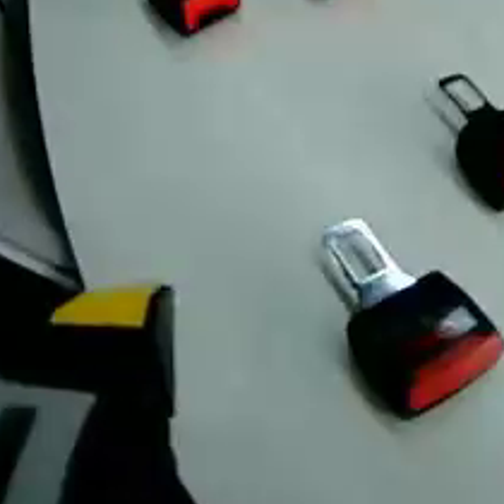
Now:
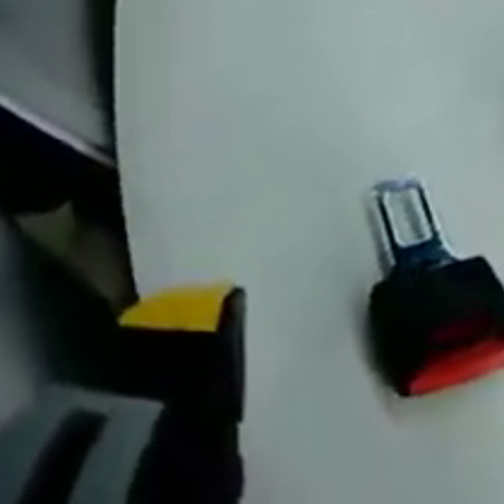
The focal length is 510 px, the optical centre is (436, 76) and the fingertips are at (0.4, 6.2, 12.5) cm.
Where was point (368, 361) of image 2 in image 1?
[361, 391]
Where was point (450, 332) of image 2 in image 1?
[429, 346]
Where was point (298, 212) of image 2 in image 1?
[257, 275]
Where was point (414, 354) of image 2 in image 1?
[402, 374]
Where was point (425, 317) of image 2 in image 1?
[402, 338]
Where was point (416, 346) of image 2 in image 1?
[402, 367]
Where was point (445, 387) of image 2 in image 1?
[441, 400]
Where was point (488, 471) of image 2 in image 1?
out of view
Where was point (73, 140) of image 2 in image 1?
[35, 265]
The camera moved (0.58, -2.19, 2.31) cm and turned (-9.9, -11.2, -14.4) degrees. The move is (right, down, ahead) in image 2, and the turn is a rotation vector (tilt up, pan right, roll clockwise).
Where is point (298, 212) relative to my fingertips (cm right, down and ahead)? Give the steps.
In image 1: (257, 275)
Lens distortion: too large to triangulate
Estimated depth: about 20.3 cm
Right of the camera: about -5.8 cm
Down from the camera: about 5.7 cm
Offset = (right, down, depth) - fingertips = (-5.8, 5.7, 20.3) - (0.4, 6.2, 12.5) = (-6.2, -0.5, 7.8) cm
Between the fingers? no
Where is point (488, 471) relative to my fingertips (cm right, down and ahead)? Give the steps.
In image 1: out of view, so can't triangulate
Estimated depth: about 15.4 cm
Right of the camera: about 2.0 cm
Down from the camera: about 15.4 cm
Offset = (right, down, depth) - fingertips = (2.0, 15.4, 15.4) - (0.4, 6.2, 12.5) = (1.6, 9.2, 2.9) cm
Between the fingers? no
